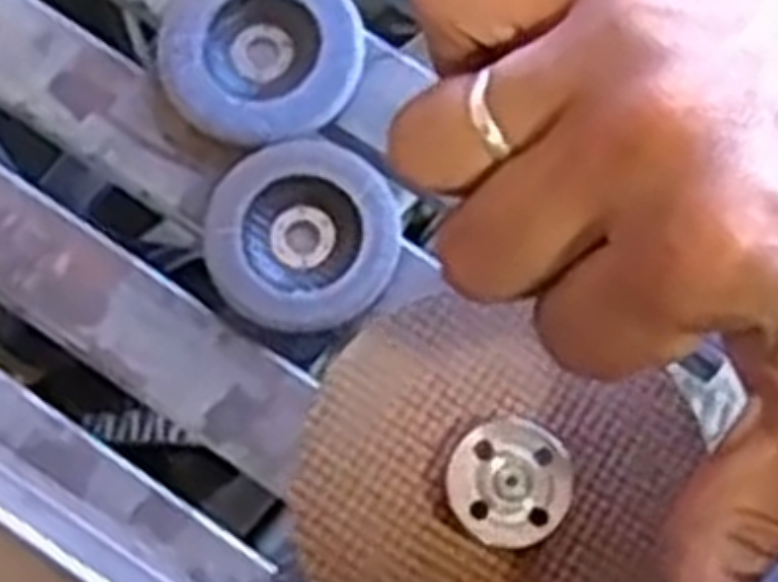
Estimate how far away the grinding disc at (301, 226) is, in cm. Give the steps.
Edge pixels: (200, 241), (402, 241)
True span ≈ 9.2 cm
Span in the image = 402 − 200 = 202 px
Focal length ≈ 1540 px
Distance from the camera = focal length × true span / span in the image = 1540 × 9.2 / 202 = 70.1 cm
